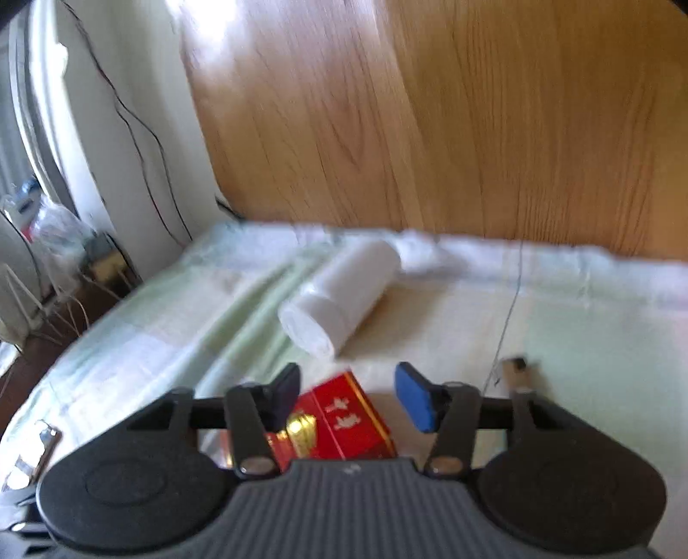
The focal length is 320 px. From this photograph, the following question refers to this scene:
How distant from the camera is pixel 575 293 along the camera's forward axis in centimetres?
20.8

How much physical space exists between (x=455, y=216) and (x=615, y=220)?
0.561 ft

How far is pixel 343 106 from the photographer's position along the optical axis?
0.287 m

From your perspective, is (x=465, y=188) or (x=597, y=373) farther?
(x=465, y=188)

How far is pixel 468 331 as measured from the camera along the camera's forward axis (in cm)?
21.3

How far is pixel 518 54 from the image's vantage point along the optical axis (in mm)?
173

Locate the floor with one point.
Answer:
(32, 373)

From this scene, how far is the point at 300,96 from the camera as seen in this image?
303 millimetres

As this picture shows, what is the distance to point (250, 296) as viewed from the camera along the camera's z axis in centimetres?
30.5

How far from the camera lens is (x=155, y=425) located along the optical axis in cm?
6.9

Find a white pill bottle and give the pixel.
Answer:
(340, 297)

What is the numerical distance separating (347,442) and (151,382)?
221 mm

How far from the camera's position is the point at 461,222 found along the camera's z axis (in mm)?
313

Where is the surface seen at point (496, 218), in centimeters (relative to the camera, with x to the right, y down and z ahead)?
(14.6, -7.9, 29.1)

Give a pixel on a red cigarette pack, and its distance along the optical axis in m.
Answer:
(344, 426), 0.154 m

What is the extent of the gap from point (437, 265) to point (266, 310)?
0.163 metres

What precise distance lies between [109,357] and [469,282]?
421mm

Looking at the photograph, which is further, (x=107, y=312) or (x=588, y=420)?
(x=107, y=312)

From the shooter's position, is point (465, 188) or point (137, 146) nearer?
point (465, 188)

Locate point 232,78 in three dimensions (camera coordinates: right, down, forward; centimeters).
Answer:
(-15.5, -28.7, 32.8)
